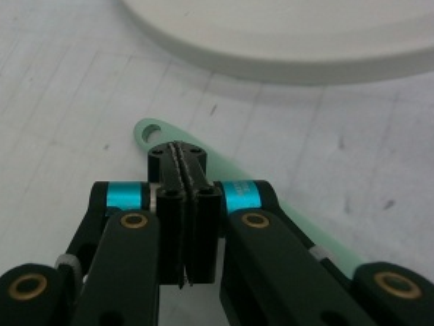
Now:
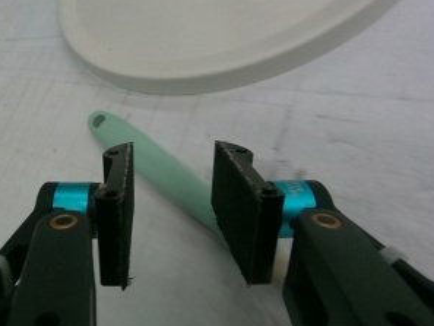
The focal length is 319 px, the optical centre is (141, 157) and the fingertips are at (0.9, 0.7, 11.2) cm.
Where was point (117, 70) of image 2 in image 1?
[197, 42]
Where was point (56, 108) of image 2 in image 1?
[105, 90]
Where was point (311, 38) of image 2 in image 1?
out of view
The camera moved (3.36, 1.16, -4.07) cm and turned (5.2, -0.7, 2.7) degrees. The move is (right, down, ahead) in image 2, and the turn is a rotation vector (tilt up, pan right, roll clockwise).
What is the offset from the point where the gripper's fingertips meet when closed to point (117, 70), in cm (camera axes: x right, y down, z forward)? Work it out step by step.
Same point in image 1: (197, 42)
Lens distortion: small
Corrected for the turn = (197, 42) rotated by (-5.2, 0.7, -2.7) degrees = (195, 71)
Parallax in x = 195 − 117 = 78 px
Pixels from centre = 195 − 141 = 54 px
Depth = (focal length × move right − pixels from centre × move ahead) / parallax = (319 × 3.36 − 54 × (-4.07)) / 78 = (1071.84 − (-219.78)) / 78 = 1291.62 / 78 = 16.6 cm
Right of the camera = (x − centre x) × depth / focal length = (117 − 141) × 16.6 / 319 = -1.2 cm
Down from the camera = (y − centre y) × depth / focal length = (70 − 157) × 16.6 / 319 = -4.5 cm
Offset = (right, down, depth) − fingertips = (-1.2, -4.5, 16.6) − (0.9, 0.7, 11.2) = (-2.1, -5.2, 5.4) cm
If I closed now, would that point be between the fingertips? no
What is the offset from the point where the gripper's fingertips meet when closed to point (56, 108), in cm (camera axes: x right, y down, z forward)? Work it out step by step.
Same point in image 1: (105, 90)
Lens distortion: small
Corrected for the turn = (105, 90) rotated by (-5.2, 0.7, -2.7) degrees = (107, 121)
Parallax in x = 107 − 56 = 51 px
Pixels from centre = 107 − 141 = -34 px
Depth = (focal length × move right − pixels from centre × move ahead) / parallax = (319 × 3.36 − (-34) × (-4.07)) / 51 = (1071.84 − 138.38) / 51 = 933.46 / 51 = 18.3 cm
Right of the camera = (x − centre x) × depth / focal length = (56 − 141) × 18.3 / 319 = -4.9 cm
Down from the camera = (y − centre y) × depth / focal length = (108 − 157) × 18.3 / 319 = -2.8 cm
Offset = (right, down, depth) − fingertips = (-4.9, -2.8, 18.3) − (0.9, 0.7, 11.2) = (-5.8, -3.5, 7.1) cm
If I closed now, would that point be between the fingertips? no
